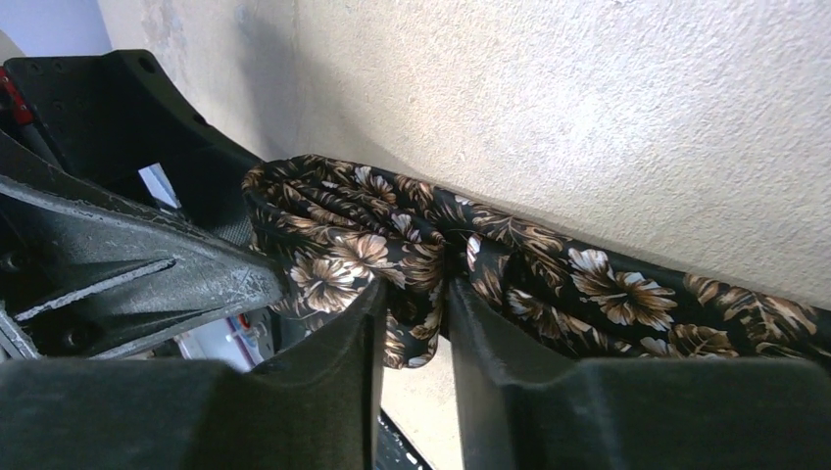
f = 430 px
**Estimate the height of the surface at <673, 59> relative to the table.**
0mm

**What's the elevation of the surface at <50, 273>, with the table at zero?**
107mm

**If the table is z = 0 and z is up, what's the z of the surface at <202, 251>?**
69mm

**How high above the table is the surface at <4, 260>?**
115mm

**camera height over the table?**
94mm

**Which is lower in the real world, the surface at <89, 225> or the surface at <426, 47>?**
the surface at <426, 47>

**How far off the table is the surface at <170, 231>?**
74mm

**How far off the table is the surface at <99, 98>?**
68mm

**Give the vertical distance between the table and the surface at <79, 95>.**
75mm

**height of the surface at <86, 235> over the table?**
94mm

